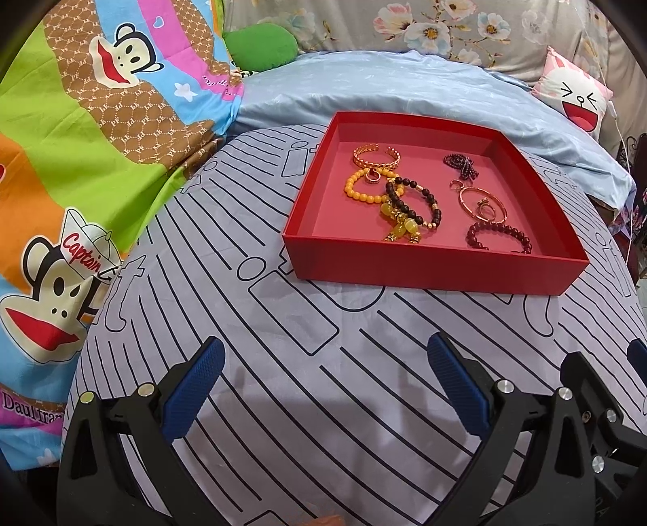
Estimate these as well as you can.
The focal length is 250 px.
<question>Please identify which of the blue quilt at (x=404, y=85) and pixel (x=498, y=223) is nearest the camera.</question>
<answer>pixel (x=498, y=223)</answer>
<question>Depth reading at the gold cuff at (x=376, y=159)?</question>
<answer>~29.1 cm</answer>
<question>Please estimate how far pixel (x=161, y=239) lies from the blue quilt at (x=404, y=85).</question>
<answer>~57.4 cm</answer>
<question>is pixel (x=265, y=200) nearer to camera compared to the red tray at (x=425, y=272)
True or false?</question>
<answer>false</answer>
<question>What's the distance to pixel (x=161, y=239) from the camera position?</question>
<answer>~24.5 cm</answer>
